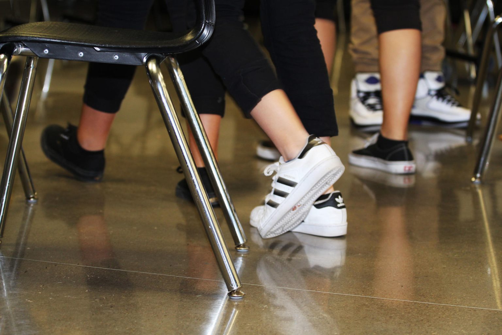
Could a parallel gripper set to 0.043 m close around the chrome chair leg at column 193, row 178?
Yes

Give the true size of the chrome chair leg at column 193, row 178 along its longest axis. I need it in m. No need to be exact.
0.5

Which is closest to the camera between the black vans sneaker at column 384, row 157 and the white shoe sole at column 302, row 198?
white shoe sole

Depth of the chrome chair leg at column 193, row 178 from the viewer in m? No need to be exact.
1.5

